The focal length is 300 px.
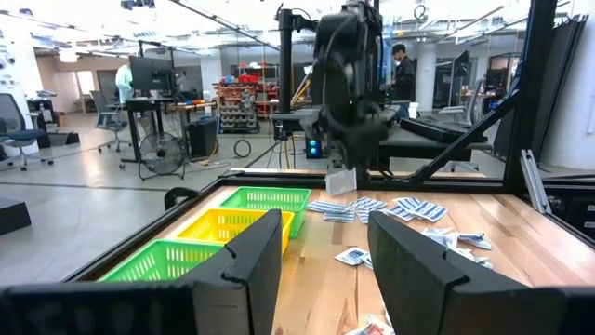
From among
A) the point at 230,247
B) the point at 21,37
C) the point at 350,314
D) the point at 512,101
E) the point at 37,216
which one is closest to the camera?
the point at 230,247

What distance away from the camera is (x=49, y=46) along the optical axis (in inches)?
182.81

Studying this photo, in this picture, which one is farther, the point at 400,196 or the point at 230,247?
the point at 400,196

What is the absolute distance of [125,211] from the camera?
2627mm

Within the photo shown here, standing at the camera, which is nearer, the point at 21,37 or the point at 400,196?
the point at 400,196

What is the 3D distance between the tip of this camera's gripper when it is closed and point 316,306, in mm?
284

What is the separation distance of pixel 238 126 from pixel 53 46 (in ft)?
10.170

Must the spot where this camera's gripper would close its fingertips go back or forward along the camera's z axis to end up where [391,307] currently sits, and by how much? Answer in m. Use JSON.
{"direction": "back", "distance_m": 0.024}

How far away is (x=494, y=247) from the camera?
0.465m

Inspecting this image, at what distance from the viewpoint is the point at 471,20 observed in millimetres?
4312

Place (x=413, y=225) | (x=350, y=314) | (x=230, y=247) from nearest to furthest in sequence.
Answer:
(x=230, y=247)
(x=350, y=314)
(x=413, y=225)

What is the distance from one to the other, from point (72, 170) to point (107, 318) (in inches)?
182.54

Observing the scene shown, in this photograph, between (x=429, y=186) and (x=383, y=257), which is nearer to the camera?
(x=383, y=257)

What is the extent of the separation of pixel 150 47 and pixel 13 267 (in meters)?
3.867

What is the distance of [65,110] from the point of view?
16.773 ft

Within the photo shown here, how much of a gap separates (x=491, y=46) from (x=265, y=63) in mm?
3547

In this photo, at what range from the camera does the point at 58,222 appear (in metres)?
2.425

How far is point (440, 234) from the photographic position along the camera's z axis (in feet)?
1.655

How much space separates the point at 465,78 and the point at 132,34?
5.283 m

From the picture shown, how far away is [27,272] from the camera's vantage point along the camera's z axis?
1812 millimetres

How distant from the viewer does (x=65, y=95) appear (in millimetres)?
5076

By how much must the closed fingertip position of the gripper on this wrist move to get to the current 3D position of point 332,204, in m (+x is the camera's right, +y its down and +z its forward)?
(0.059, 0.060, 0.535)

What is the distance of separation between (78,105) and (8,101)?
1.520 metres

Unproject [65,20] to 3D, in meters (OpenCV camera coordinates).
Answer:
(-3.482, -2.182, 4.415)

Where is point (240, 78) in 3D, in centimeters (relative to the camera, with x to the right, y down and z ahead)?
(-99.8, -147.8, 501.5)

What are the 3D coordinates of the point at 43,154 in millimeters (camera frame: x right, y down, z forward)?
(-3711, -190, 4296)

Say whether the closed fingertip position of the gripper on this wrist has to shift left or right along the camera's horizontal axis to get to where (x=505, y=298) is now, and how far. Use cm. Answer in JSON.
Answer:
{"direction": "right", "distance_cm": 2.1}
